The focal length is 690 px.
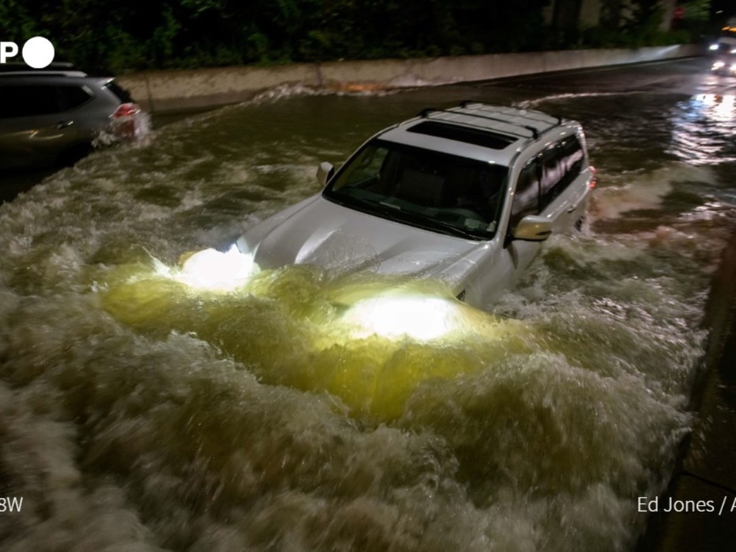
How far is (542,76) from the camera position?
2421 cm

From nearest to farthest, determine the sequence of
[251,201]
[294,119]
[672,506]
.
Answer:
1. [672,506]
2. [251,201]
3. [294,119]

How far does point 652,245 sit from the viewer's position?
877 cm

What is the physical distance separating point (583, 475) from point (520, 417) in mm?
573

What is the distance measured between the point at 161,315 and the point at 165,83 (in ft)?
36.4

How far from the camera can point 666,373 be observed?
540 cm

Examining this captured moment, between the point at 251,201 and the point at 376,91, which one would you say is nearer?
the point at 251,201

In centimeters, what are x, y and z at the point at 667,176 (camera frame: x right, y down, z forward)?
(523, -173, 1209)

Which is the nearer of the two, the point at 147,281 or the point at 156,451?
the point at 156,451

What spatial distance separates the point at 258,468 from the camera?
4045 mm

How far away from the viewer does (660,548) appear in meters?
3.35

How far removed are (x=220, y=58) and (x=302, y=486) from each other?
14790 mm

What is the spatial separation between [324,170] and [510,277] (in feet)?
6.48

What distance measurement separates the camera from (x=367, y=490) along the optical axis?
12.9 feet

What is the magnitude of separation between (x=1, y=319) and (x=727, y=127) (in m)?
16.9

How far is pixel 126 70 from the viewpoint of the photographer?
15067 millimetres

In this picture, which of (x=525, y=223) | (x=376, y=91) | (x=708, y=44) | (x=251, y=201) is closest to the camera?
(x=525, y=223)

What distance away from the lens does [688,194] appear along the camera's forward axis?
11.3 meters

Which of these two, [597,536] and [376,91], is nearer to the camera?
[597,536]

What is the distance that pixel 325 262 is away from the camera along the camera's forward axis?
5.08 m

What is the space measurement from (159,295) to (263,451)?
194 centimetres

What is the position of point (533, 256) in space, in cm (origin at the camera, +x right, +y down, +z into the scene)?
(149, -18, 620)

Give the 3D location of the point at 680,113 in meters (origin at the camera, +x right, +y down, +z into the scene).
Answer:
(8.36, -4.35, 18.51)
